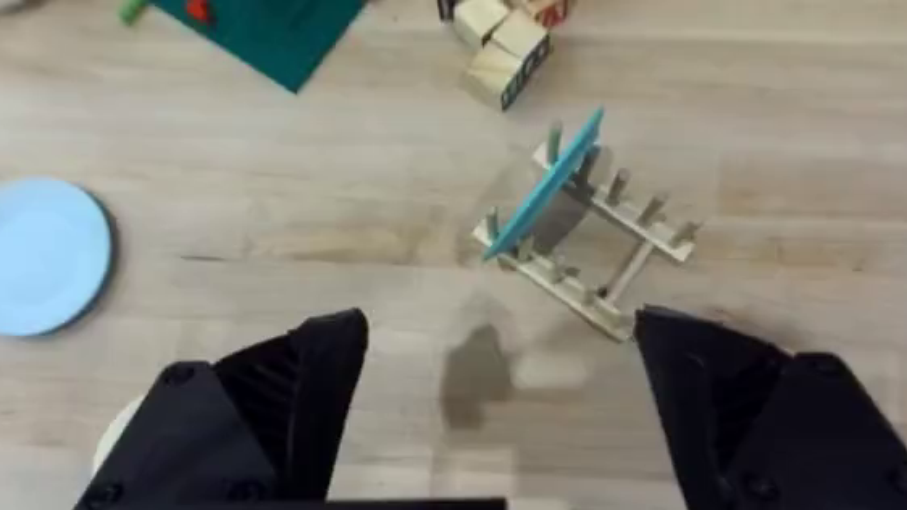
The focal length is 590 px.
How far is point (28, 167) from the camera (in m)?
0.438
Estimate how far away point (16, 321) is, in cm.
41.5
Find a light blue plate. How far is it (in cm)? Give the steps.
Location: (41, 220)
Edges: (42, 178), (42, 333)
Size in pixels = 333 − 178 = 155 px
True size ≈ 11.5 cm
Depth = focal length × true size / size in pixels = 590 × 11.5 / 155 = 43.8 cm
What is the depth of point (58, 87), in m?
0.449
